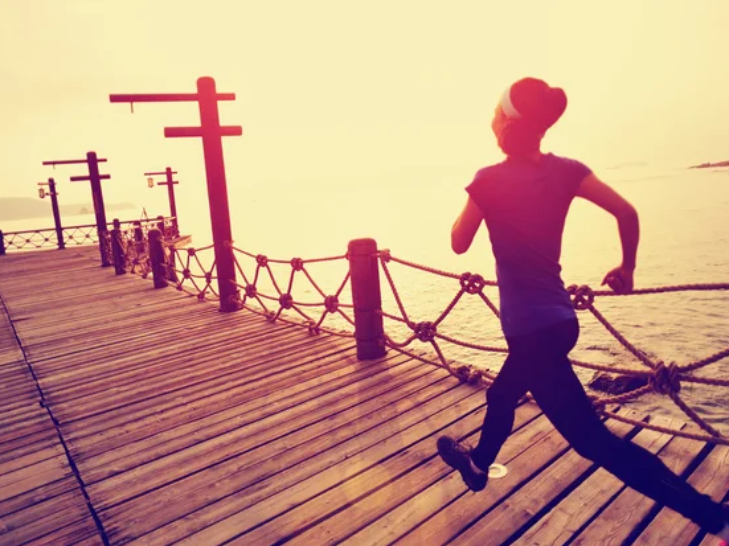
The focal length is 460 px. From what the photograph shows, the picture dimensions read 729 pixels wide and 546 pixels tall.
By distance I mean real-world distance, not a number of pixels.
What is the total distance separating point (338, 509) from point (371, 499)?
0.65 ft

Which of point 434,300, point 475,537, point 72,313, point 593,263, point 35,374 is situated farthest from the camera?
point 593,263

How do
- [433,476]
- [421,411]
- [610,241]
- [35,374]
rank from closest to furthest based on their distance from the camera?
[433,476] → [421,411] → [35,374] → [610,241]

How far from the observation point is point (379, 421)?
11.7 feet

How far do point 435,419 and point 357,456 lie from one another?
0.71m

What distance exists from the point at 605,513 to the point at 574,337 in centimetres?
114

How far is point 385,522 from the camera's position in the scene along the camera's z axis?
8.16 feet

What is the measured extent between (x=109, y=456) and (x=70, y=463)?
25 cm

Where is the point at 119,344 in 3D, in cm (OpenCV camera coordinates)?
(-322, 94, 619)

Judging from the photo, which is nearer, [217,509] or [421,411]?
[217,509]

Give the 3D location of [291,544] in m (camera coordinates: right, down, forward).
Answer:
(-0.37, 1.40, 2.40)

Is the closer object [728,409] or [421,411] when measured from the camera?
[421,411]

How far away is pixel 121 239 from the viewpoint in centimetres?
1300

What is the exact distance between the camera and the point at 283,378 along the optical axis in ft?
14.9

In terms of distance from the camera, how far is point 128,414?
4048 mm

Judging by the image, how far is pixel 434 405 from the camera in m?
3.73

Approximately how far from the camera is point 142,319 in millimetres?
7432

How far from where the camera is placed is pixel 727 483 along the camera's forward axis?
2.51 metres

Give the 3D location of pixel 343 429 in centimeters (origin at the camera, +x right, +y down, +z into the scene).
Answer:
(-16, 117, 348)

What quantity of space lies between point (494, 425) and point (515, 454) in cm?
85

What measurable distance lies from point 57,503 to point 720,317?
20490 mm

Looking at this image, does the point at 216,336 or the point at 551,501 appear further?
the point at 216,336

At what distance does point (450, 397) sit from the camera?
12.6 ft
